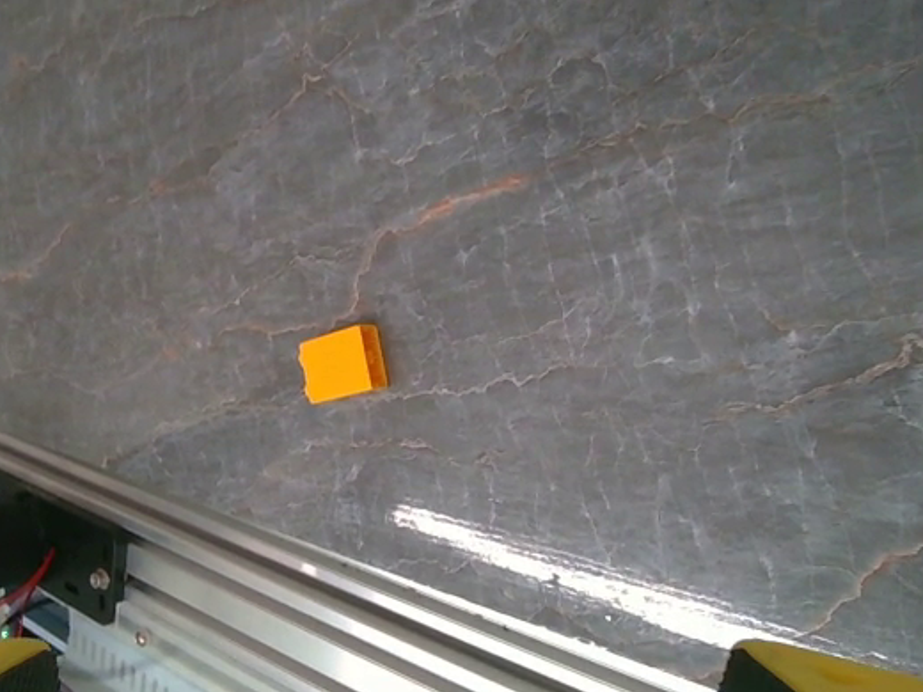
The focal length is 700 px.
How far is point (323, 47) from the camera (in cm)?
34.7
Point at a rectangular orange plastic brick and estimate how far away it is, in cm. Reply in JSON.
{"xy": [345, 362], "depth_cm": 33.5}
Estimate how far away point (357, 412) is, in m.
0.352
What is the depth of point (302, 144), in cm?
35.9
